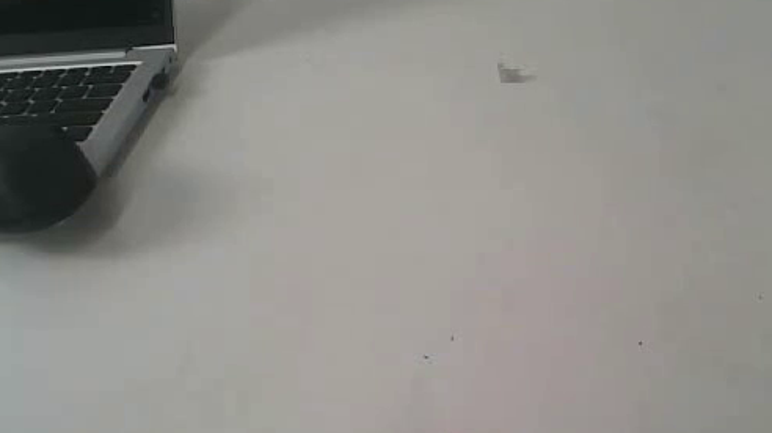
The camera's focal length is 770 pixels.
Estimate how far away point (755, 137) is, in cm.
44.6
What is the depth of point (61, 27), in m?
0.53
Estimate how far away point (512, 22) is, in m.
0.60
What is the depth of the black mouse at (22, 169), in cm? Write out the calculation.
Real span: about 4.9 cm
Opposite edges: (22, 126), (22, 231)
Apparent span = 231 - 126 = 105 px
Depth = focal length * real span / apparent span = 770 * 4.9 / 105 = 35.9 cm
